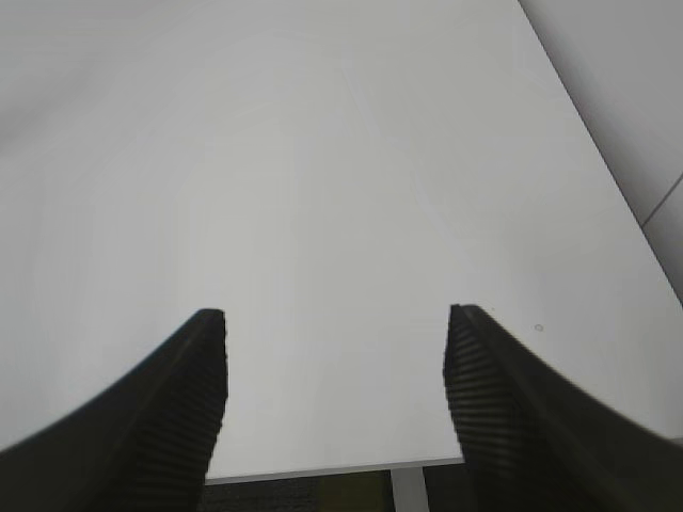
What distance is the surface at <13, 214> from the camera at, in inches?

18.3 in

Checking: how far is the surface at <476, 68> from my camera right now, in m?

0.635 m

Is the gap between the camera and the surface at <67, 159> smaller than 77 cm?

yes

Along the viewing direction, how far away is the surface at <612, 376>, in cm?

40.3 cm

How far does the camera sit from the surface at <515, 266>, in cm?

46.3 cm

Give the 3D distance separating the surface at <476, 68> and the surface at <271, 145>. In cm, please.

27.5 cm

